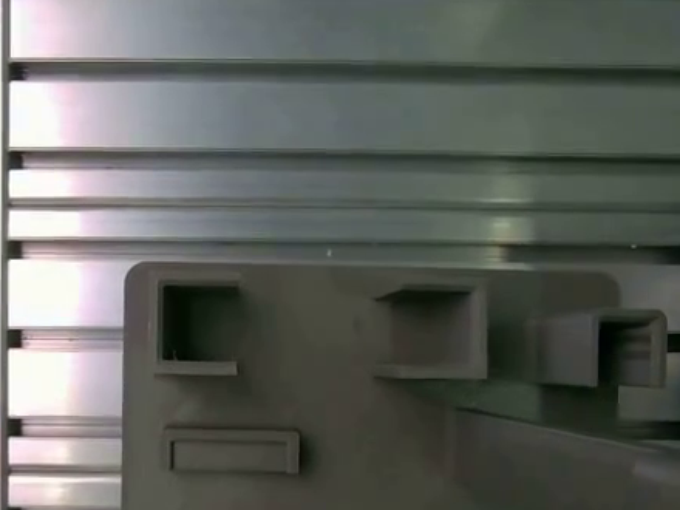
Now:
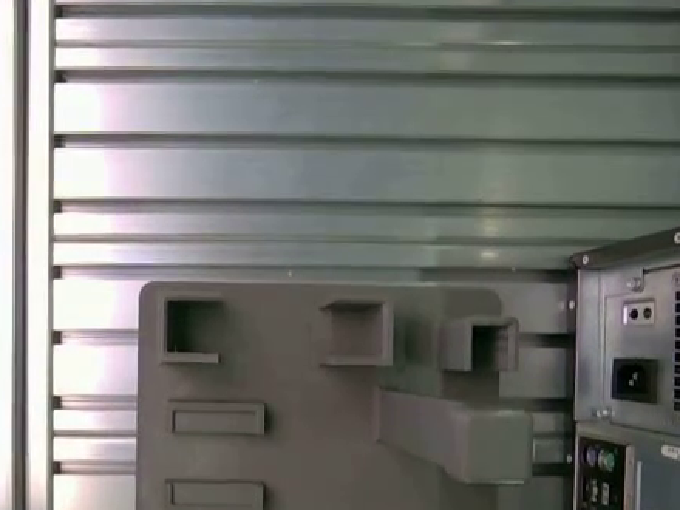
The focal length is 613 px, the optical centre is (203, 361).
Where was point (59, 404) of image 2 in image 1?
[17, 429]
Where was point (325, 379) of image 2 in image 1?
[381, 396]
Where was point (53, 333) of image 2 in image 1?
[8, 332]
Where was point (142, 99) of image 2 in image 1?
[127, 15]
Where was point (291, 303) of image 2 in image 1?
[334, 292]
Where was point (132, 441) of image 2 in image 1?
[115, 480]
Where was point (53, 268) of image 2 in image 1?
[8, 243]
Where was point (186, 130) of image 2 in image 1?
[189, 56]
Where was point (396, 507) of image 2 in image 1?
out of view
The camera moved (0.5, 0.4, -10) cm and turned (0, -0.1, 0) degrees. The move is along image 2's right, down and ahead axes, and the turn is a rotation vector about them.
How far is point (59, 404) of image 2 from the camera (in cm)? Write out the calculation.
Match in image 1: (17, 429)
Lens distortion: small
With the camera's turn undone = (17, 429) rotated by (0, 0.1, 0) degrees = (18, 429)
Parallax in x = 18 - 59 = -41 px
Pixels from centre = 18 - 203 = -185 px
Depth = (focal length * move right - pixels from centre * move ahead) / parallax = (613 * 0.5 - (-185) * (-10)) / (-41) = (306.5 - 1850) / (-41) = -1543.5 / (-41) = 37.6 cm
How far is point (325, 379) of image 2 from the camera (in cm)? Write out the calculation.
Match in image 1: (381, 396)
Lens distortion: small
With the camera's turn undone = (381, 396) rotated by (0, 0.1, 0) degrees = (382, 396)
Parallax in x = 382 - 325 = 57 px
Pixels from centre = 382 - 203 = 179 px
Depth = (focal length * move right - pixels from centre * move ahead) / parallax = (613 * 0.5 - 179 * (-10)) / 57 = (306.5 - (-1790)) / 57 = 2096.5 / 57 = 36.8 cm
